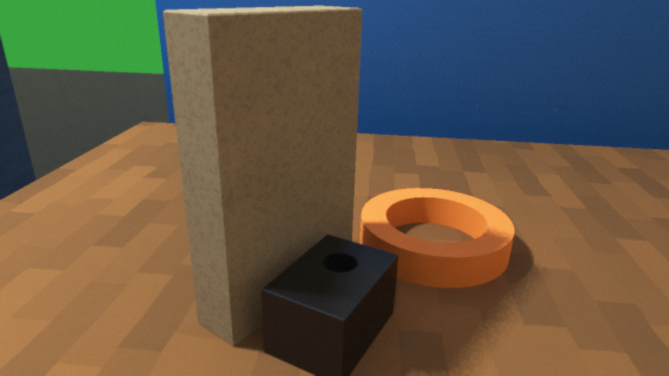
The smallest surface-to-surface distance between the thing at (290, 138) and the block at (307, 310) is 0.2 inches.
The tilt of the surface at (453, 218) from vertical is 0 degrees.
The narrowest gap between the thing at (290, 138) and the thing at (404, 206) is 0.6 inches.
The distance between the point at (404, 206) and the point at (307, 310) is 7.2 inches.
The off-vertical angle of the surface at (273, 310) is 0 degrees.
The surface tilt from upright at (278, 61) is 0 degrees.
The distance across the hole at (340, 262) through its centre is 0.8 inches.
